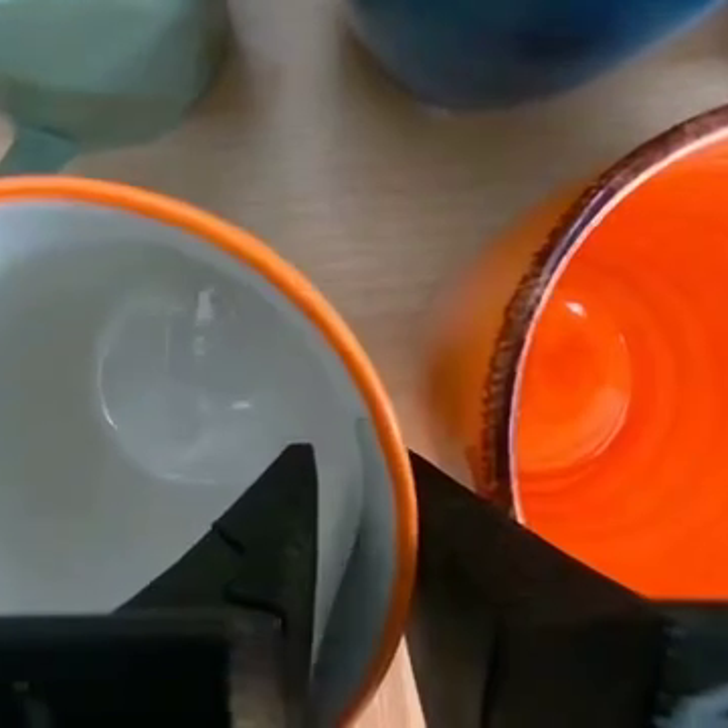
L/R offset from the jaws to the orange mug at 617,350 (centimeters): right: 7.5
the orange mug at 617,350 offset from fingertips along pointing direction (centimeters): 6.5
